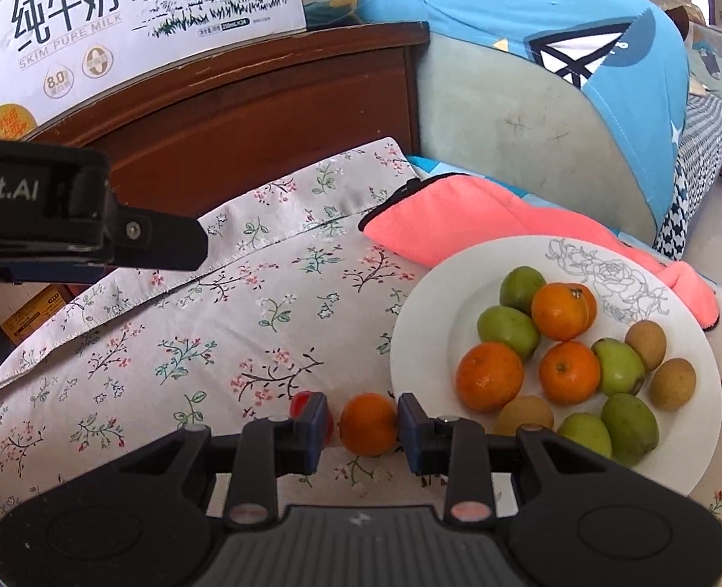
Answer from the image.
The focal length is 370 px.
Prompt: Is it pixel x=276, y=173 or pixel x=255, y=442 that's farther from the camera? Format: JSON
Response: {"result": "pixel x=276, y=173"}

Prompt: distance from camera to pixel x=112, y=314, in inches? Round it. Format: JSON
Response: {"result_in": 11}

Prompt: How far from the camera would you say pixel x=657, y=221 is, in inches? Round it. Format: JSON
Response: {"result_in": 11}

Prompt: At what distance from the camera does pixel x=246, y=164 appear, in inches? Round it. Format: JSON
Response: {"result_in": 13}

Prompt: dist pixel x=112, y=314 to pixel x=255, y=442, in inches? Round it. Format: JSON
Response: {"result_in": 10}

